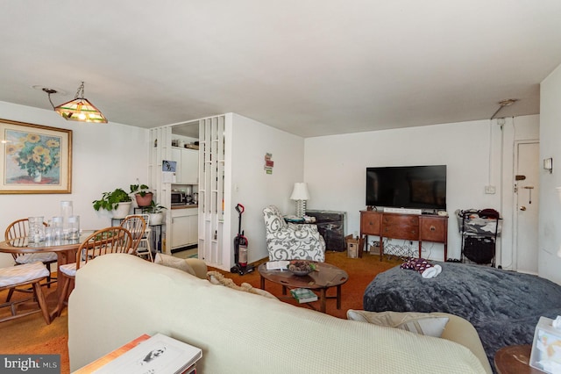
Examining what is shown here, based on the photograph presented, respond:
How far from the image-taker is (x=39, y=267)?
246cm

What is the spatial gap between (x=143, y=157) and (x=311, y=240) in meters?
3.53

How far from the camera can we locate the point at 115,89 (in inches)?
116

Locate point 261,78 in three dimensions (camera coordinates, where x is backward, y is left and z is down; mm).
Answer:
(-2662, 190, -1089)

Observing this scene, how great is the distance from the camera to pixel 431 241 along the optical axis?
169 inches

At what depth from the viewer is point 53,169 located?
3844 millimetres

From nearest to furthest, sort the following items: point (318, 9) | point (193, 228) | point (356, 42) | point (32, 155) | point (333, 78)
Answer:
point (318, 9), point (356, 42), point (333, 78), point (32, 155), point (193, 228)

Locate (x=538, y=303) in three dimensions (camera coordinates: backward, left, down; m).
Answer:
(-1.65, -1.61, 0.72)

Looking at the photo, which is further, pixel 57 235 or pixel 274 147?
pixel 274 147

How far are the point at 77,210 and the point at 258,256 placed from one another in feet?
9.62

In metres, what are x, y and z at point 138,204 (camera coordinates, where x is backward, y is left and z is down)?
(-4.53, 2.44, 0.29)

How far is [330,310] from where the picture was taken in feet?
8.72

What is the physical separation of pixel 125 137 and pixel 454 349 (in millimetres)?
5347

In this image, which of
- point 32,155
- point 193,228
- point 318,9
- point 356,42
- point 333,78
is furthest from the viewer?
point 193,228

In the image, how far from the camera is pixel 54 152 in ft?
12.6

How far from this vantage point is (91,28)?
5.98ft

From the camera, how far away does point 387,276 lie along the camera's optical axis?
217 centimetres

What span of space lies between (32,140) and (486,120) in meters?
6.76

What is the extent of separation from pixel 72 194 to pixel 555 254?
5.90m

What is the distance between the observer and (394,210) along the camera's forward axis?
466 centimetres

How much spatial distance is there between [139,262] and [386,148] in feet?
15.3

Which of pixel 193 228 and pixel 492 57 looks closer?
pixel 492 57

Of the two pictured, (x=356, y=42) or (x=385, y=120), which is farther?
(x=385, y=120)
